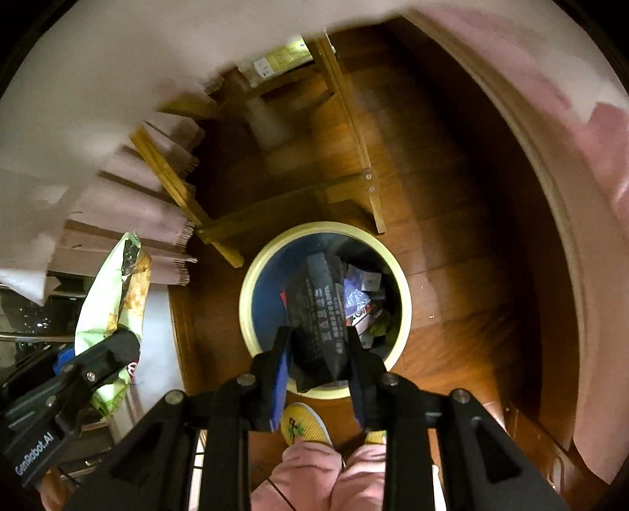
Depth-wise, of point <485, 105> and point <197, 279>, the nearer is point <485, 105>.
In the real scene, point <170, 332> and point <394, 360> are separated by 24.4 inches, point to point.
Looking at point <308, 148> and point <394, 360>, what sits nearer the lens is point <394, 360>.
The depth of point <289, 208> is 17.9 inches.
Point <221, 257> lies at roughly 26.0 inches from the camera.
The scene depth at point <170, 332> is 23.5 inches.
The segment joining point <308, 148> and point <289, 208> has a length of 11.2 inches.
